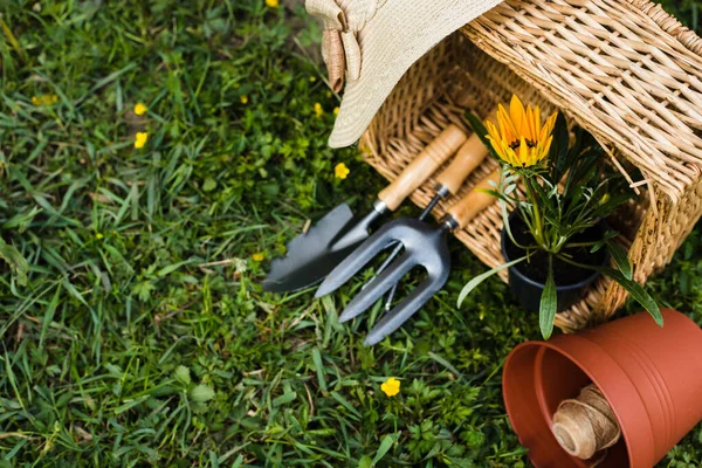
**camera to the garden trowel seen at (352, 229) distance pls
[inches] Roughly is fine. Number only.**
49

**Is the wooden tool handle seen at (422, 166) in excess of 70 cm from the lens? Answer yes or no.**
yes

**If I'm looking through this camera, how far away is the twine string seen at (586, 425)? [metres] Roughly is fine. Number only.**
1.06

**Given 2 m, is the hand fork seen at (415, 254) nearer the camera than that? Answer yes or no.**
yes

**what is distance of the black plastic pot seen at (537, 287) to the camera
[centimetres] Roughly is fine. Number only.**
111

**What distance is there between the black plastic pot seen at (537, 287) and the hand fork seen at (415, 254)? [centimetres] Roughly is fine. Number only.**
15

